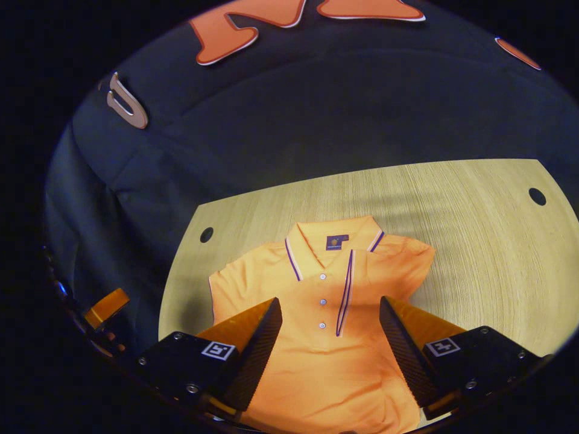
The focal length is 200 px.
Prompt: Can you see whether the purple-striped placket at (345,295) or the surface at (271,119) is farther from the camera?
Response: The surface at (271,119) sits farther back.

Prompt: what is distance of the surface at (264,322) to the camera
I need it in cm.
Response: Depth: 10.8 cm.

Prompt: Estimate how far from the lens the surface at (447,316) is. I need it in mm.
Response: Depth: 171 mm.

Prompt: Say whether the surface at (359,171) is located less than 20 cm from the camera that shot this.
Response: no

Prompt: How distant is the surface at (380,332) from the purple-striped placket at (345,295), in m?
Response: It comes to 0.088 m.

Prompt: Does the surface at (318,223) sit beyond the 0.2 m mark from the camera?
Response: yes

